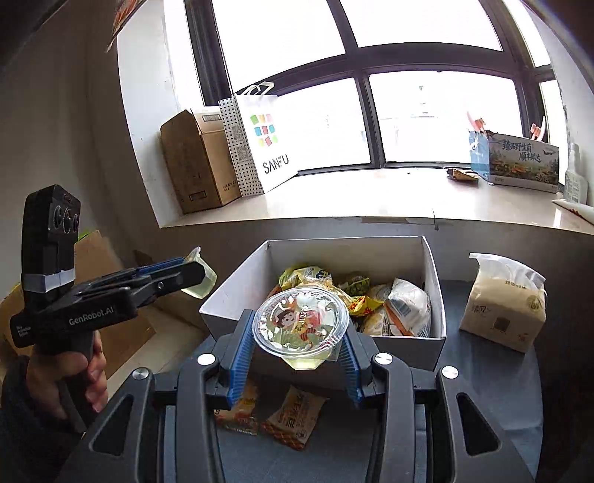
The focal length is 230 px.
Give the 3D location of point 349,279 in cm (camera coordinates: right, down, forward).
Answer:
(9.8, 3.8, 38.7)

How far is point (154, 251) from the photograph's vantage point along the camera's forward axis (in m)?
0.942

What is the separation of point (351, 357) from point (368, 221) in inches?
14.65

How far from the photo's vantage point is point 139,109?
0.611 meters

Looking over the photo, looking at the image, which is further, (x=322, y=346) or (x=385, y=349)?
(x=385, y=349)

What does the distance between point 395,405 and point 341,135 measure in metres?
1.012

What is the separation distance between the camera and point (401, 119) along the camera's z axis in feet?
2.330

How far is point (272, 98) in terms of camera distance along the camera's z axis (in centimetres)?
82.1

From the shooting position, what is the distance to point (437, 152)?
2.334 ft

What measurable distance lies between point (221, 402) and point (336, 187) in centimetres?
66.7

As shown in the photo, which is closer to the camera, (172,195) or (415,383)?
(415,383)

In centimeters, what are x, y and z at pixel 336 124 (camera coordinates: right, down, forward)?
(18.6, -57.0, 85.1)

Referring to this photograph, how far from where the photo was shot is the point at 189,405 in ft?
0.167

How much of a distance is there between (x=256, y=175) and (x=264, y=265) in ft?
1.592

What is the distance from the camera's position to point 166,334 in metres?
0.801

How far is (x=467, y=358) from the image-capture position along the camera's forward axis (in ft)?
0.749

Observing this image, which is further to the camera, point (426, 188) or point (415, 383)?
point (426, 188)

